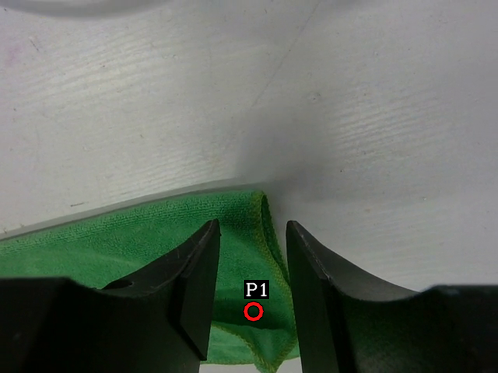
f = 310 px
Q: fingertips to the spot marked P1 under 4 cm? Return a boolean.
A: false
